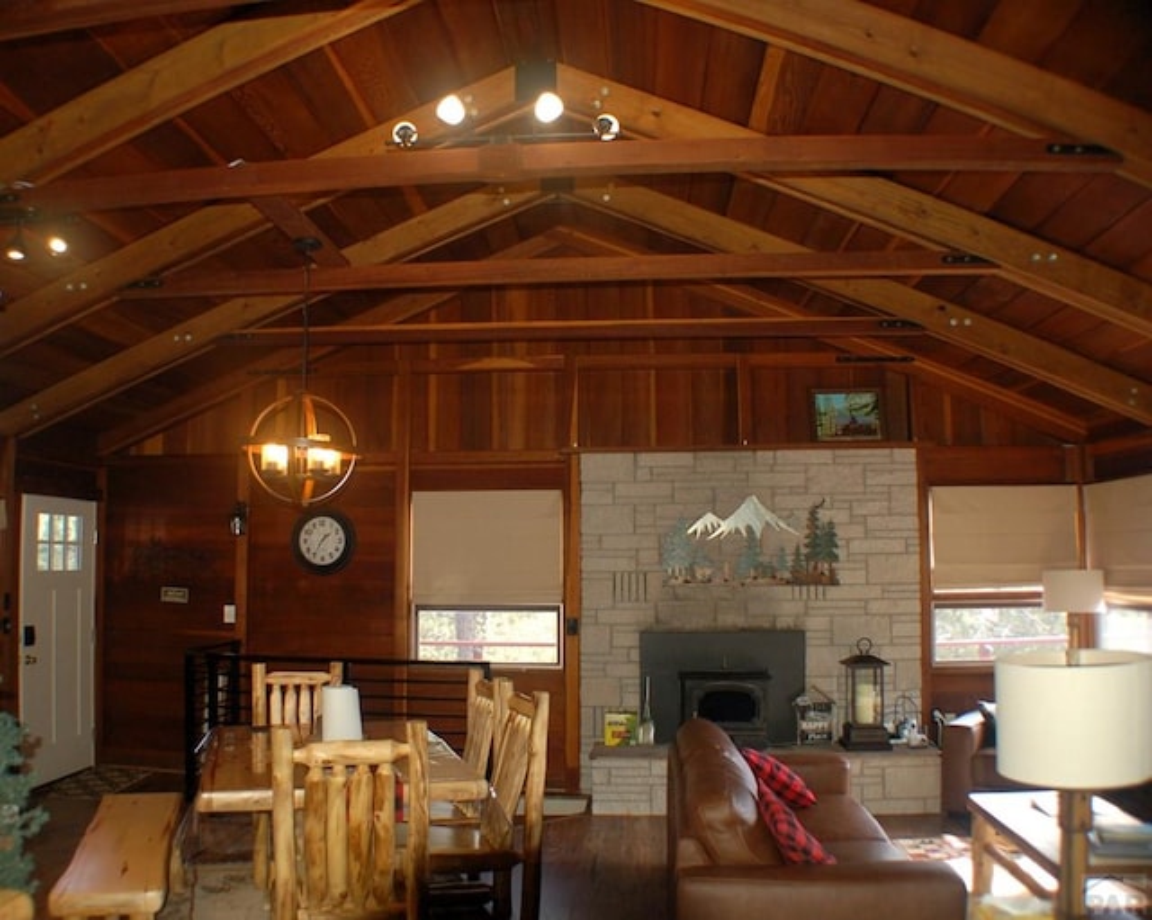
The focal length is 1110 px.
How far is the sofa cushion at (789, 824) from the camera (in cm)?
401.6
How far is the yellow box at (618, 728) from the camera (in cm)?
797.7
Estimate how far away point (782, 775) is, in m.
5.047
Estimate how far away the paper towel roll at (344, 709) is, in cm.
429.9
